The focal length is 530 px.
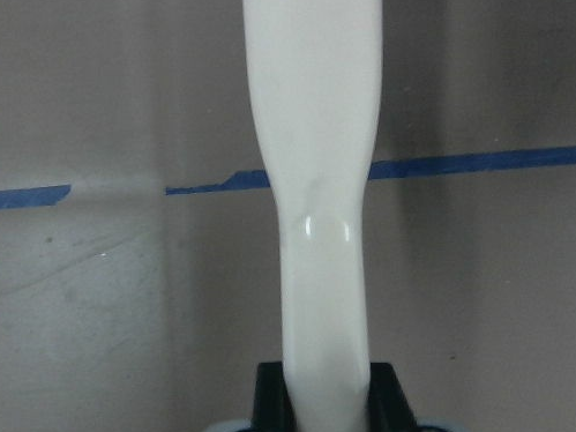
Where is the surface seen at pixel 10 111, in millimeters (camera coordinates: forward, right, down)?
(288, -151, -57)

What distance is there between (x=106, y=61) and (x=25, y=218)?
9.7 centimetres

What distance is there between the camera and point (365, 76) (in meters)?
0.146

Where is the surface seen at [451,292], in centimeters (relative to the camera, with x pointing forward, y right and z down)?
(30.6, 9.3, 4.4)

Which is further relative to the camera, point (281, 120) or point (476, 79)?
point (476, 79)

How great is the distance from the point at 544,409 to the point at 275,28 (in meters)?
0.280

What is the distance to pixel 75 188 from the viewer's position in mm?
293

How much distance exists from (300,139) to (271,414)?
0.233 feet

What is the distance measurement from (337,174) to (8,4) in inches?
9.29

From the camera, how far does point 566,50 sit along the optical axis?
0.972 ft

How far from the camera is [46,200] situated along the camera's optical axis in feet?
0.961

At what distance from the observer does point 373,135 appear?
15.5 cm

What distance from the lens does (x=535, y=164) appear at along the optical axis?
301 mm

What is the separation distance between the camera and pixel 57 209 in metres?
0.294

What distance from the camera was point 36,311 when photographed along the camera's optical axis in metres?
0.298

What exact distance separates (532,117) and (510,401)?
0.163 meters

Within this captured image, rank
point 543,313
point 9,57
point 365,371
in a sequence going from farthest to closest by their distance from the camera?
point 543,313 → point 9,57 → point 365,371

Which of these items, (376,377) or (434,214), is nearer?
(376,377)

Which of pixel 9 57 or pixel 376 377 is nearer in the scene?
pixel 376 377

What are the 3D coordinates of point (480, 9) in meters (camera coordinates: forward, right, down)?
(0.293, 0.106, -0.114)

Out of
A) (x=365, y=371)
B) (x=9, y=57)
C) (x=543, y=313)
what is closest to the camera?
(x=365, y=371)

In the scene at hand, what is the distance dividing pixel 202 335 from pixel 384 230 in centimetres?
11.9

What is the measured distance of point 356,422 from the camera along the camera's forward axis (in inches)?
5.57
